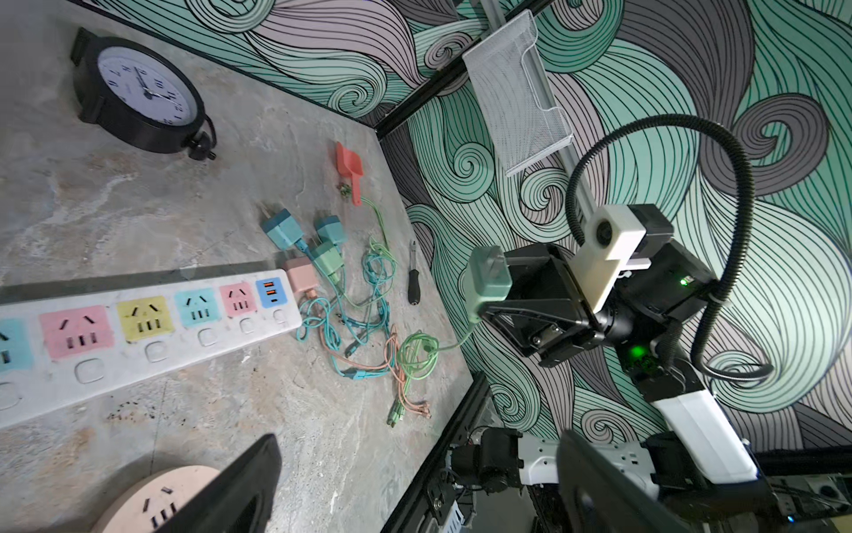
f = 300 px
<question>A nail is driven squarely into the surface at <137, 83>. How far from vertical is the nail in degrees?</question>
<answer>15°.</answer>
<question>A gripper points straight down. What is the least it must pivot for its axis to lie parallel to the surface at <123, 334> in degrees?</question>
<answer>88°.</answer>
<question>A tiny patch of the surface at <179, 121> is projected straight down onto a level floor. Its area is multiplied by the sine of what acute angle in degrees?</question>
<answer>75°.</answer>
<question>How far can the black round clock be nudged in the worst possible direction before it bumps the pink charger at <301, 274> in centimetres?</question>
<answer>15.2 cm.</answer>
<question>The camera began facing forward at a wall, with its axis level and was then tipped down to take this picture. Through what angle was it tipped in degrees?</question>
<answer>27°.</answer>
